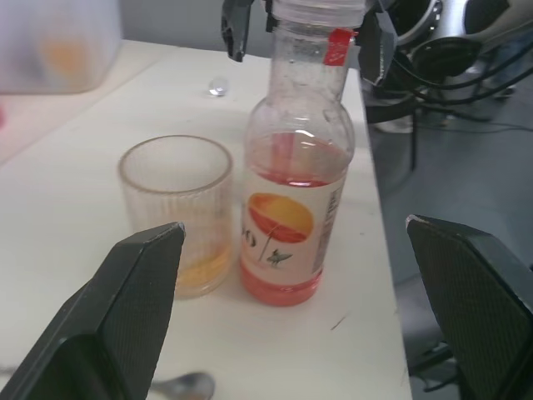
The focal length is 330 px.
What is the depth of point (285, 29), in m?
0.153
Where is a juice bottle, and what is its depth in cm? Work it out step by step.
Position in the image: (298, 142)
Endpoints: (245, 148), (352, 155)
Size in pixels = √((352 − 245)² + (155 − 148)²) = 107 px
Actual size ≈ 6.1 cm
Depth = focal length × actual size ÷ size in pixels = 330 × 6.1 ÷ 107 = 18.8 cm
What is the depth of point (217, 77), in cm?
57.0
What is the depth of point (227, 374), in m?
0.192
